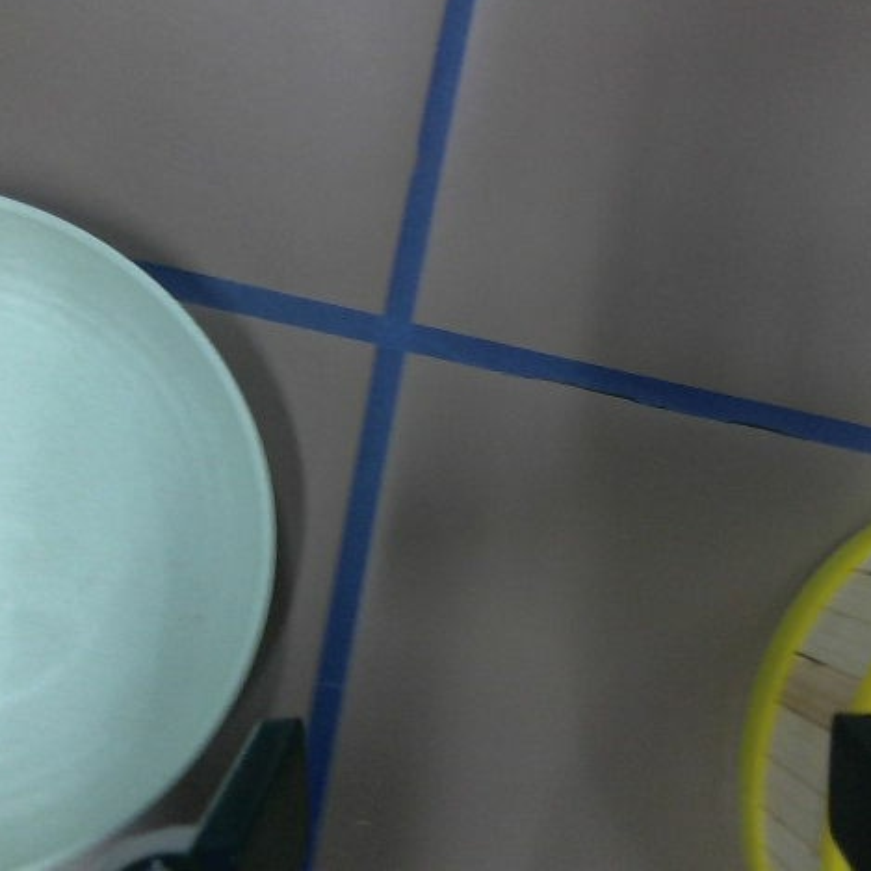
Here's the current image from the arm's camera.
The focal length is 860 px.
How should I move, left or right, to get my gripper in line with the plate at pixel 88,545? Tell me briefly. The plate at pixel 88,545 lies to the gripper's left.
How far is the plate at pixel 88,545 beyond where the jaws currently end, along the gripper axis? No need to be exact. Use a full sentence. Measured along the approach axis, the fingertips are short of the plate at pixel 88,545 by 4 in.
